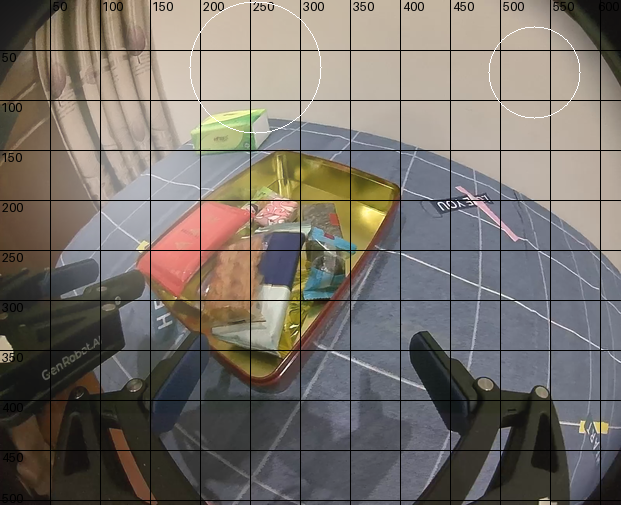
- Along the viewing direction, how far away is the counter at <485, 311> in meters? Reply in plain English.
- The depth is 0.196 m.
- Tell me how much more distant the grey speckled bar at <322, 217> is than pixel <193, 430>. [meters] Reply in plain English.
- The gap is 0.101 m.
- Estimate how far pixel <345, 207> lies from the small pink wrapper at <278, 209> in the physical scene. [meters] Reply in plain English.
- They're about 0.088 m apart.
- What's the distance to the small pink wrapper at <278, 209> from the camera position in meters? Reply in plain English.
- Somewhere near 0.252 m.
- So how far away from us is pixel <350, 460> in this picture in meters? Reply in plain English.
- Looks like 0.128 m.
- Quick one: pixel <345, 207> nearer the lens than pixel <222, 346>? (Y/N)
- N.
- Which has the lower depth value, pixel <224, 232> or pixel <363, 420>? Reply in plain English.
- Pixel <363, 420>, it seems.
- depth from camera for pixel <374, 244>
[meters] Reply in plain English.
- Roughly 0.193 m from the viewpoint.
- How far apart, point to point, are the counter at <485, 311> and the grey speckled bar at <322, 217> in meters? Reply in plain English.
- Approximately 0.200 m.
